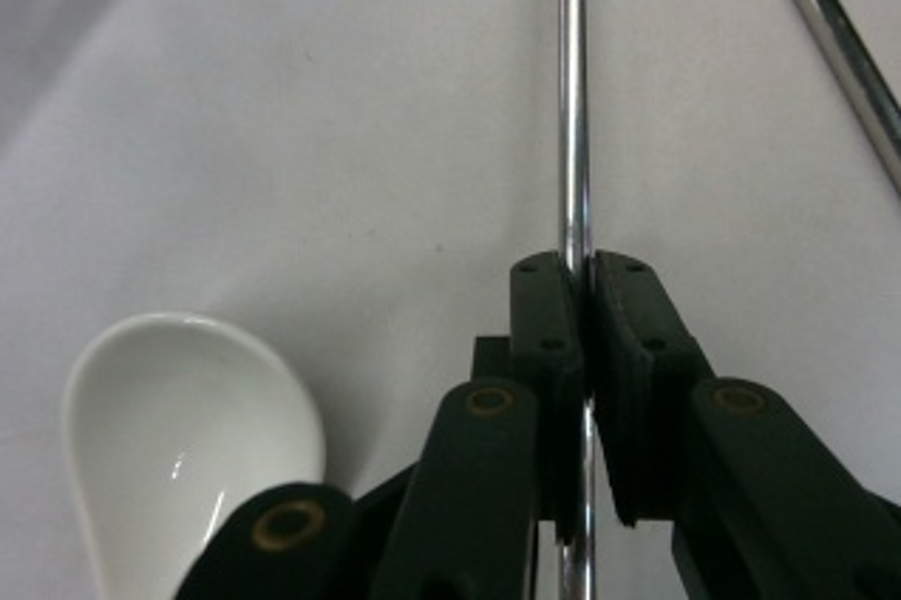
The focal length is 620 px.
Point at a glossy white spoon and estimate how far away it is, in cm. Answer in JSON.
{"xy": [188, 437], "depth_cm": 11.6}
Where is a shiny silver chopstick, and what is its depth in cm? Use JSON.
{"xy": [573, 91], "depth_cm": 12.0}
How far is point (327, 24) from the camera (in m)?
0.117
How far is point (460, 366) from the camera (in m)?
0.119
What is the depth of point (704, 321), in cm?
12.2
